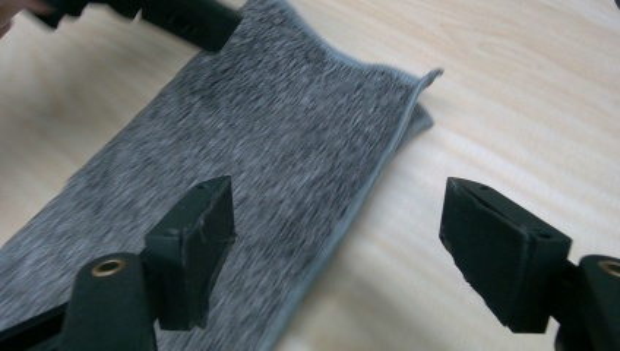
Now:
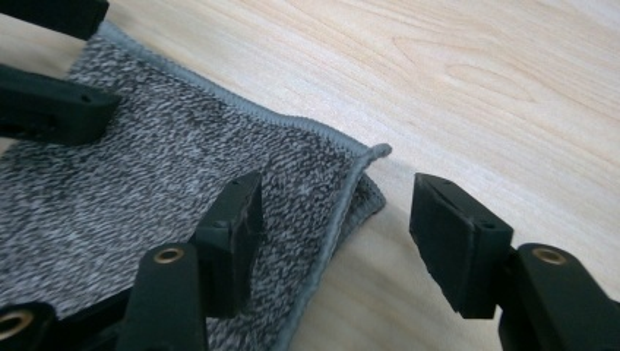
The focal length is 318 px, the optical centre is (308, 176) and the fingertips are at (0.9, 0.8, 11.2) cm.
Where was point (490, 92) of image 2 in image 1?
[510, 61]
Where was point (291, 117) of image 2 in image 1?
[371, 65]
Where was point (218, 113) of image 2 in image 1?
[321, 60]
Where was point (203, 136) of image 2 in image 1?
[311, 71]
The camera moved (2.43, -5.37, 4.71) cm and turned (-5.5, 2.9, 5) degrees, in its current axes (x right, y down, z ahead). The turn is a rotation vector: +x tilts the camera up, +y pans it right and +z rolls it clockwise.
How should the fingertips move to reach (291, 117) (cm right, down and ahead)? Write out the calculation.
In image 1: (371, 65)
Lens distortion: small
Corrected for the turn = (371, 65) rotated by (5.5, -2.9, -5) degrees = (345, 26)
Parallax in y = 26 − 117 = -91 px
Pixels from centre = 26 − 176 = -150 px
Depth = (focal length × move down − pixels from centre × move ahead) ÷ parallax = (318 × (-5.37) − (-150) × 4.71) ÷ (-91) = (-1707.66 − (-706.5)) ÷ (-91) = -1001.16 ÷ (-91) = 11.0 cm
Right of the camera = (x − centre x) × depth ÷ focal length = (291 − 308) × 11.0 ÷ 318 = -0.6 cm
Down from the camera = (y − centre y) × depth ÷ focal length = (117 − 176) × 11.0 ÷ 318 = -2.0 cm
Offset = (right, down, depth) − fingertips = (-0.6, -2.0, 11.0) − (0.9, 0.8, 11.2) = (-1.5, -2.8, -0.2) cm
If I closed now, would that point be between the fingertips? no
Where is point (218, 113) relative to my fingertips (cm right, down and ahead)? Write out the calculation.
In image 1: (321, 60)
Lens distortion: small
Corrected for the turn = (321, 60) rotated by (5.5, -2.9, -5) degrees = (293, 24)
Parallax in y = 24 − 113 = -89 px
Pixels from centre = 24 − 176 = -152 px
Depth = (focal length × move down − pixels from centre × move ahead) ÷ parallax = (318 × (-5.37) − (-152) × 4.71) ÷ (-89) = (-1707.66 − (-715.92)) ÷ (-89) = -991.74 ÷ (-89) = 11.1 cm
Right of the camera = (x − centre x) × depth ÷ focal length = (218 − 308) × 11.1 ÷ 318 = -3.1 cm
Down from the camera = (y − centre y) × depth ÷ focal length = (113 − 176) × 11.1 ÷ 318 = -2.2 cm
Offset = (right, down, depth) − fingertips = (-3.1, -2.2, 11.1) − (0.9, 0.8, 11.2) = (-4.0, -3.0, -0.1) cm
If I closed now, would that point be between the fingertips? no
